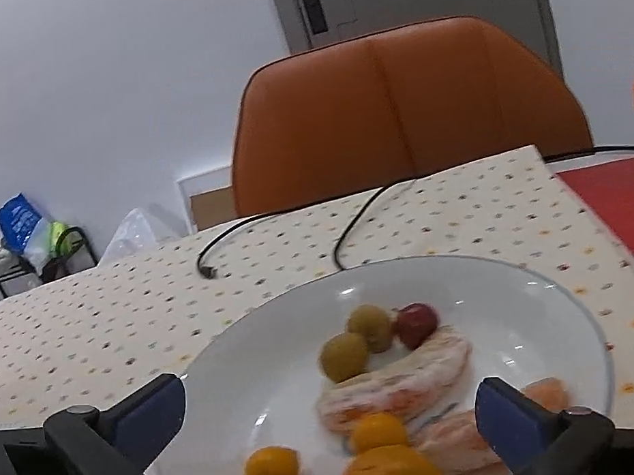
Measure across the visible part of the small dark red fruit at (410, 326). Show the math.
Physical span ≈ 2.4 cm
Edges: (399, 338), (430, 307)
Apparent span = √((430 − 399)² + (338 − 307)²) = 44 px
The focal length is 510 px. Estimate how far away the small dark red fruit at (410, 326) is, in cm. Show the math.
Depth = focal length × physical span ÷ apparent span = 510 × 2.4 ÷ 44 = 27.8 cm
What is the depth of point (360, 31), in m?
1.524
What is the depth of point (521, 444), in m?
0.100
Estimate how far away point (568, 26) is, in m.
1.358
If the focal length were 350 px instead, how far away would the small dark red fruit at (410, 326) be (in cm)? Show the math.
Depth = focal length × physical span ÷ apparent span = 350 × 2.4 ÷ 44 = 19.1 cm
